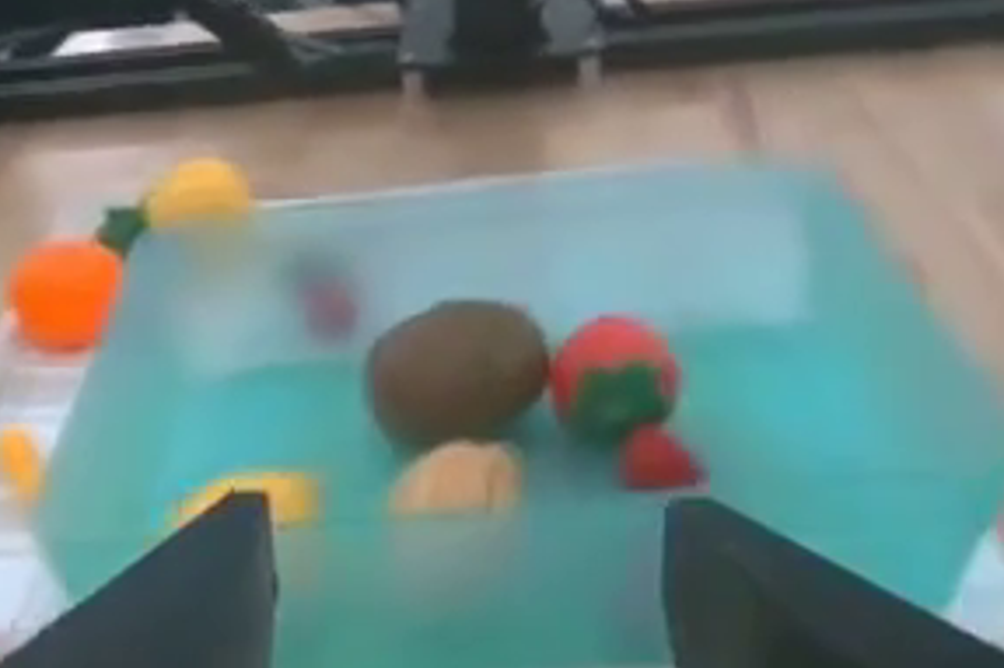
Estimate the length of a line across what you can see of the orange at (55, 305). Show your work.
Real size: about 5.0 cm
Edges: (38, 347), (83, 240)
Size in pixels = sqrt((83 - 38)^2 + (347 - 240)^2) = 116 px
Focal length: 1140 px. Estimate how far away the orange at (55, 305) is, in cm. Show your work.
Distance = focal length * real size / size in pixels = 1140 * 5.0 / 116 = 49.1 cm
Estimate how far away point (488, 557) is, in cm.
29.6
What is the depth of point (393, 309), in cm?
45.9
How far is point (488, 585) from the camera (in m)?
0.303
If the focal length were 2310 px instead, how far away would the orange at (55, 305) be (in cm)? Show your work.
Distance = focal length * real size / size in pixels = 2310 * 5.0 / 116 = 99.6 cm
